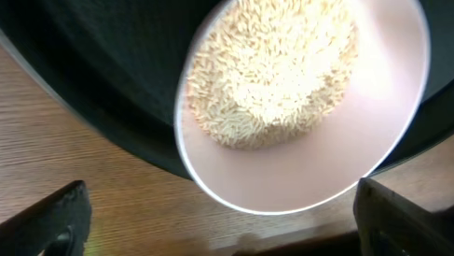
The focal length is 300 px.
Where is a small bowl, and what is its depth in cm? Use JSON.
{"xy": [281, 179], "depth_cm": 16.1}
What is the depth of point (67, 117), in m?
0.15
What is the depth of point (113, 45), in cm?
14.2
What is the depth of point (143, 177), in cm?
17.9
